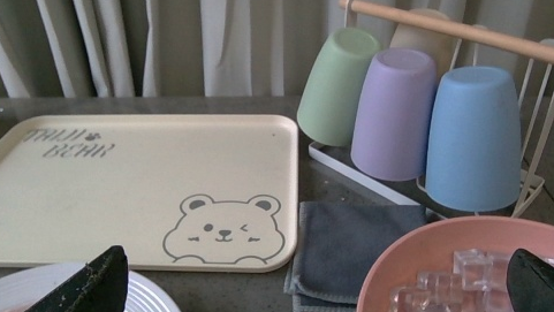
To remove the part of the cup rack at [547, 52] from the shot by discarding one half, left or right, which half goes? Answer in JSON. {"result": "right"}
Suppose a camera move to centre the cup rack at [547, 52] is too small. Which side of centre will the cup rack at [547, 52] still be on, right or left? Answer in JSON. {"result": "right"}
